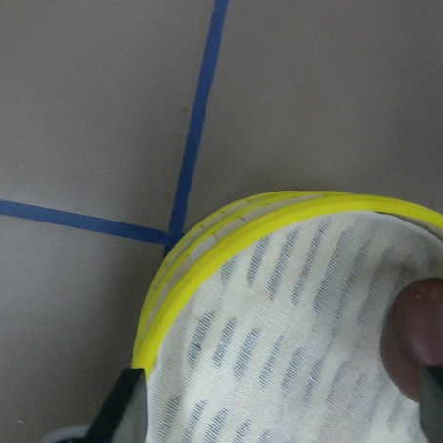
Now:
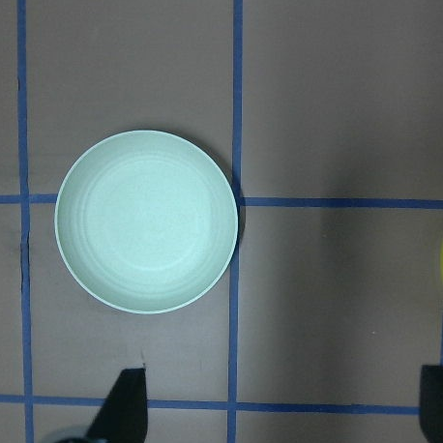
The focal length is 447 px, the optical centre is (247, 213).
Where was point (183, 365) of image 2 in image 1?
out of view
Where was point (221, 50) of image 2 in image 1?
out of view
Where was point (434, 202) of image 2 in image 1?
[146, 231]
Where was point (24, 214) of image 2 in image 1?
out of view
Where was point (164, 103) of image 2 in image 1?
out of view
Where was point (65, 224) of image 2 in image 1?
out of view
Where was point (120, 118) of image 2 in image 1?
out of view
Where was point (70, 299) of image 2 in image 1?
out of view
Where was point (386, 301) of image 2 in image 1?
[49, 373]
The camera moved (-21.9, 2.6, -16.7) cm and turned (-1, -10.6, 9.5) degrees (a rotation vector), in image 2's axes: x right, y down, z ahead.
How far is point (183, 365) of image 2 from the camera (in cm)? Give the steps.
Same point in image 1: out of view, so can't triangulate
Depth by eye ≈ 52.3 cm
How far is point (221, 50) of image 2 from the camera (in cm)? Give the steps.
Same point in image 1: out of view, so can't triangulate
Depth by eye ≈ 49.7 cm
